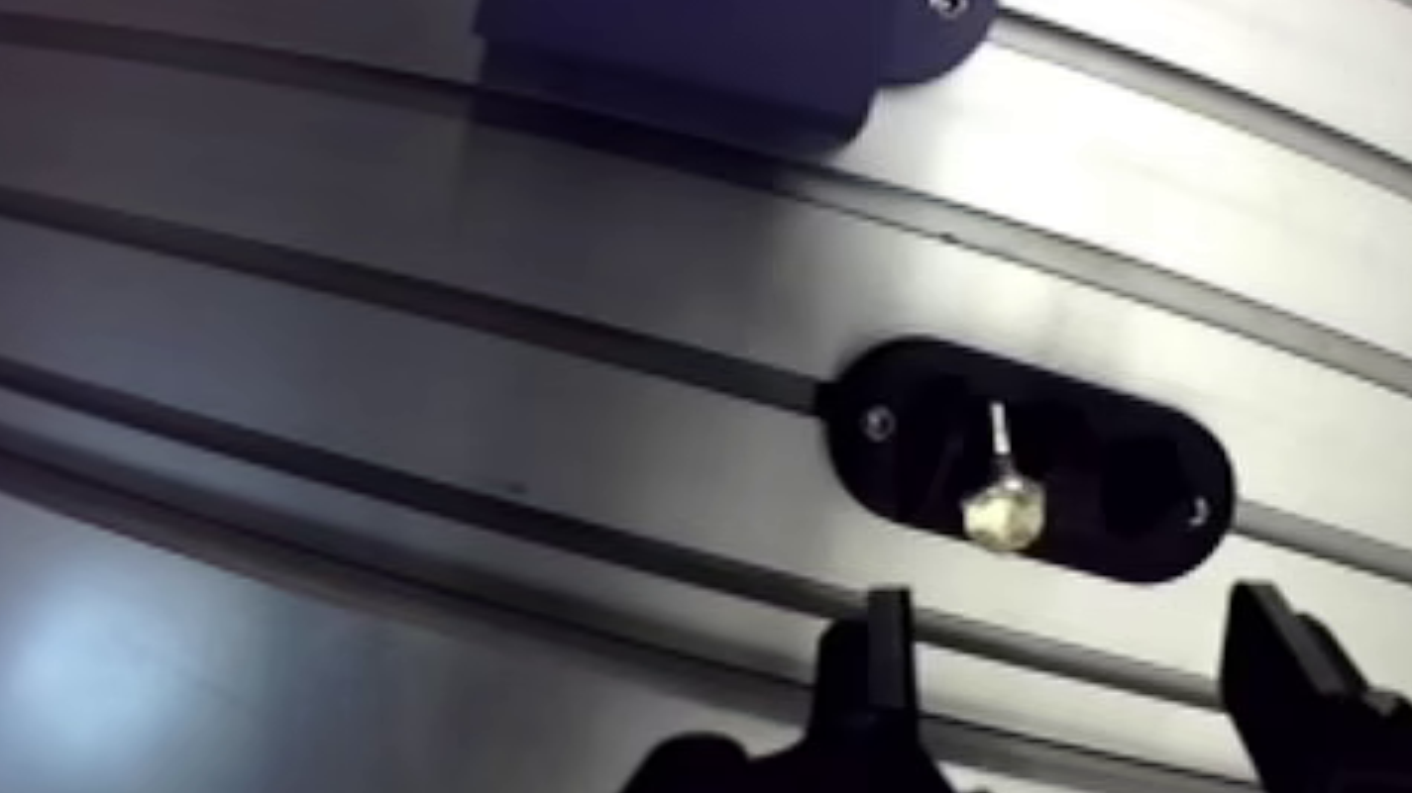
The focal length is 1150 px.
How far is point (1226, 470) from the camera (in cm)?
27.7
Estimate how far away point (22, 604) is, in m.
0.269
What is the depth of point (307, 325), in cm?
26.5
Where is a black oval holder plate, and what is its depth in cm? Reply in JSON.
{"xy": [1128, 461], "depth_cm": 26.0}
